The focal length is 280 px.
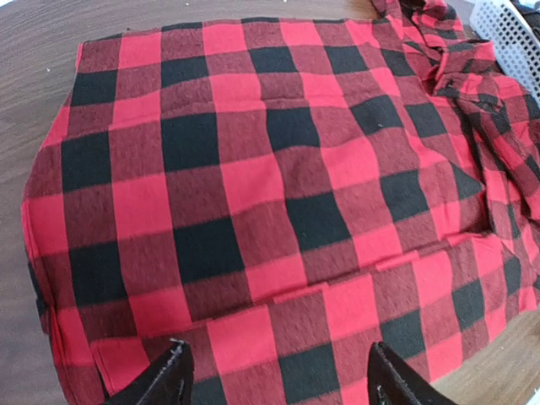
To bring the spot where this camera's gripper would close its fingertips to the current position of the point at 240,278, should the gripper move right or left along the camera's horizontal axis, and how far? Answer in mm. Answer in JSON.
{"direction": "left", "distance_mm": 25}

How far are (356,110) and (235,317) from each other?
19.5 centimetres

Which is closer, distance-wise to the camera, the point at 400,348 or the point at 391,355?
the point at 391,355

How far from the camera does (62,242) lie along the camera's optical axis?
6.11 inches

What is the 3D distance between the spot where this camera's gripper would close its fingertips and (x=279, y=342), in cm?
8.3

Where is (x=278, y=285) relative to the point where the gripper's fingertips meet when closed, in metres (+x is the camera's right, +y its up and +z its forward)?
(0.000, 0.004, 0.089)

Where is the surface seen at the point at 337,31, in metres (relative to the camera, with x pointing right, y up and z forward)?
(0.066, 0.198, 0.265)

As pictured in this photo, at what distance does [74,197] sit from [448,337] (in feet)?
1.005

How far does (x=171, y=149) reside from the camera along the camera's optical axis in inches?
7.37

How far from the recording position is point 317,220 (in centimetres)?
19.8

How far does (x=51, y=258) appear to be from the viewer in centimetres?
15.0

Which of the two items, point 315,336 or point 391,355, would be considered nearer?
point 391,355

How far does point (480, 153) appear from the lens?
247mm

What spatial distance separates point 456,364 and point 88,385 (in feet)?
0.939

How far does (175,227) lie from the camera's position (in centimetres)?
17.7

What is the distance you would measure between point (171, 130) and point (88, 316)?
5.57 inches

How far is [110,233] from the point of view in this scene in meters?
0.166

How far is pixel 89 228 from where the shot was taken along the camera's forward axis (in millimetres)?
162

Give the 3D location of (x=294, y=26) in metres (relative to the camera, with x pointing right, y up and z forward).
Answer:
(0.018, 0.193, 0.254)

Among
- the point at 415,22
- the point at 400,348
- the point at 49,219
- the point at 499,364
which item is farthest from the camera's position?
the point at 415,22

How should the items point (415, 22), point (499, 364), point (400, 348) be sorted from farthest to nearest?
point (415, 22)
point (499, 364)
point (400, 348)

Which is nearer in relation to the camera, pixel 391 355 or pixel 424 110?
pixel 391 355

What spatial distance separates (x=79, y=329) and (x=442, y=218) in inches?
11.57

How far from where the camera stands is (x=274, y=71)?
22.9cm

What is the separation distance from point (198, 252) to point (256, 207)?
0.160 feet

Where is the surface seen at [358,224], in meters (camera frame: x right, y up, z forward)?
(0.060, -0.009, 0.204)

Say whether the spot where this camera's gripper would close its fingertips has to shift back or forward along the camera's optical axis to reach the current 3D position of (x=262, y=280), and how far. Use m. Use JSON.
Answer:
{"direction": "forward", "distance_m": 0.086}
